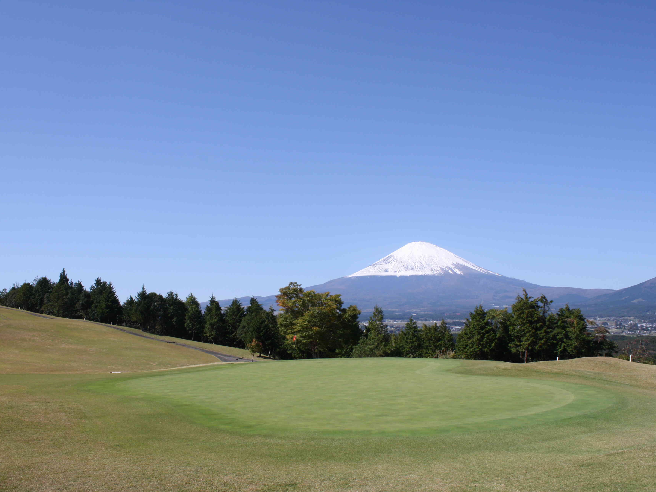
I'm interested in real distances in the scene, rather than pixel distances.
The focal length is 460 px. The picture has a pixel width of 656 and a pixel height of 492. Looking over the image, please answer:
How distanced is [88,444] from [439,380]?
18404mm

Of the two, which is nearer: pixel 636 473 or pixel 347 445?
pixel 636 473

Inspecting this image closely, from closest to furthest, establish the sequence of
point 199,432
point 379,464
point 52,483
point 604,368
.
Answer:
point 52,483 → point 379,464 → point 199,432 → point 604,368

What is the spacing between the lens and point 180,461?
10077 millimetres

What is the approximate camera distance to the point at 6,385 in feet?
71.8

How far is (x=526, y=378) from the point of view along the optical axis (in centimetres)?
2692

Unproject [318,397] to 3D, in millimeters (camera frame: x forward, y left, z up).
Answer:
(19740, 398, -6534)

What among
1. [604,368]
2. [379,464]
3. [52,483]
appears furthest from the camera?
[604,368]

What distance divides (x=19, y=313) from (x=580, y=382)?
251ft

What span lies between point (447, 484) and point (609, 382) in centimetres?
2074

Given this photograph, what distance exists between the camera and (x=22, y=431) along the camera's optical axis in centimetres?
1230

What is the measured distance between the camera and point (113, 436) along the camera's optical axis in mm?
12540

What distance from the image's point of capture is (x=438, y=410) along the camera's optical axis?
16488 millimetres

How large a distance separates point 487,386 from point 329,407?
949cm

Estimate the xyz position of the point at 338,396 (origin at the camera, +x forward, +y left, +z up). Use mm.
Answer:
(19830, -467, -6519)

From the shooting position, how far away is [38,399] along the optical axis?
17376 millimetres

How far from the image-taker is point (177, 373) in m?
33.1

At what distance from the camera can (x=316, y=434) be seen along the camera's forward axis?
1308 centimetres

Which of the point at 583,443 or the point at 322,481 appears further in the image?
the point at 583,443

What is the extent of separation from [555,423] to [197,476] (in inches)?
434

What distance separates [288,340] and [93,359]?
105ft

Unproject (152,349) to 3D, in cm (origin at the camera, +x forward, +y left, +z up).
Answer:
(5850, 2246, -1330)

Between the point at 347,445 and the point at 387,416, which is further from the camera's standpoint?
the point at 387,416
